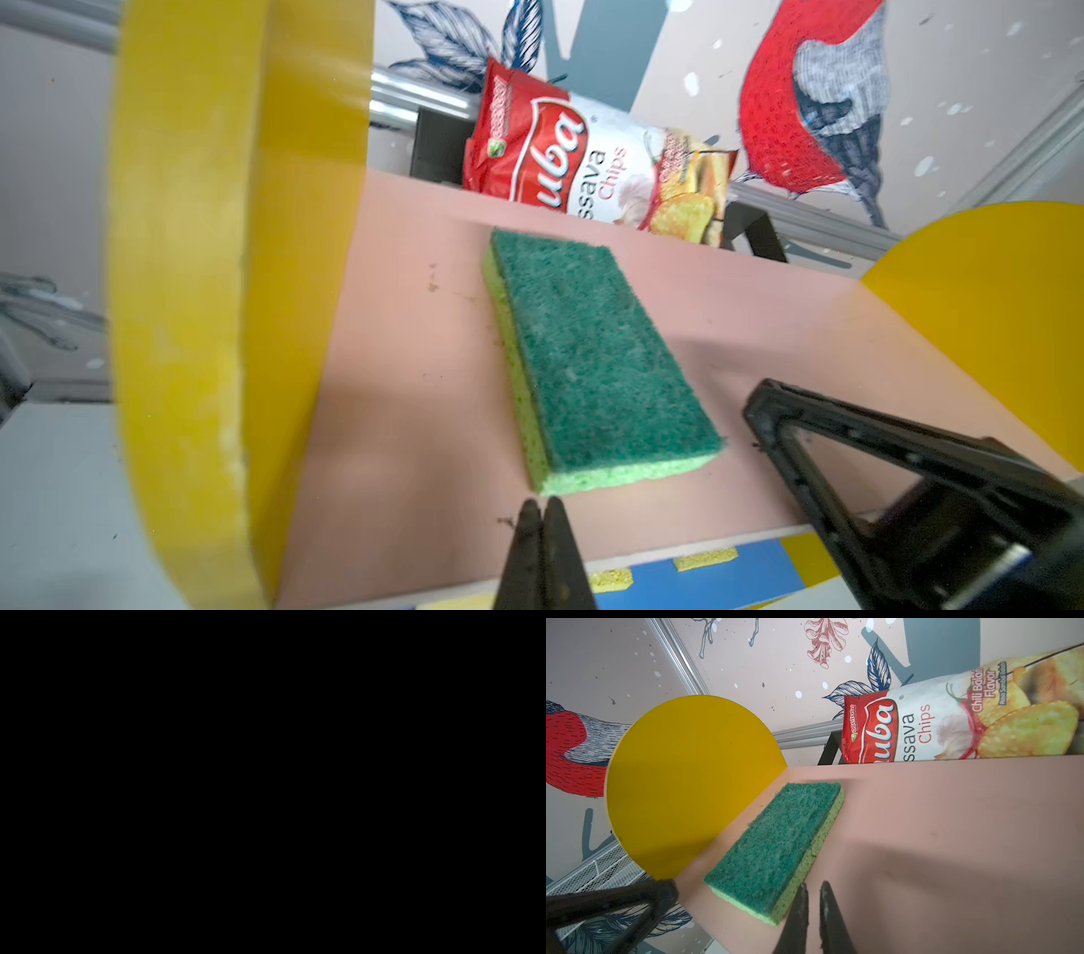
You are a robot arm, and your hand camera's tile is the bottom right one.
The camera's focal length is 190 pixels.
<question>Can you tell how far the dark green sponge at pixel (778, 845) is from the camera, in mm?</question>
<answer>I'd estimate 140 millimetres.</answer>
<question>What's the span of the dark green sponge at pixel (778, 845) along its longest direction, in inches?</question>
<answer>close to 4 inches</answer>
